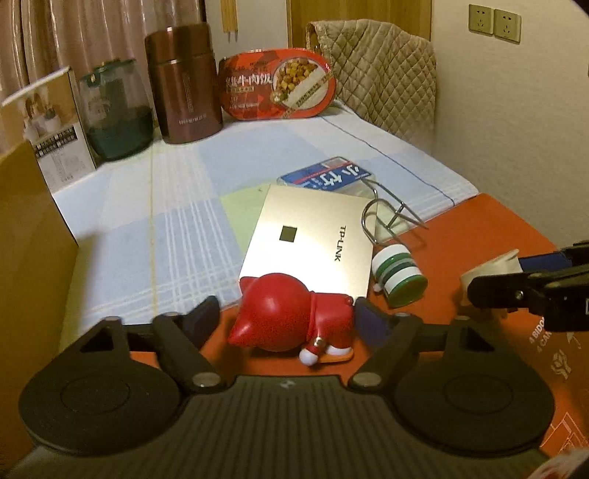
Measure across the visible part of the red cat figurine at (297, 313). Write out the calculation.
Actual size: about 3.7 cm
Endpoints: (287, 350), (305, 286)
Apparent size = sqrt((305 - 287)^2 + (350 - 286)^2) = 66 px
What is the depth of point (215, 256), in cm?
22.0
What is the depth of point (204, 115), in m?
0.397
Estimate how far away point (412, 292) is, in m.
0.168
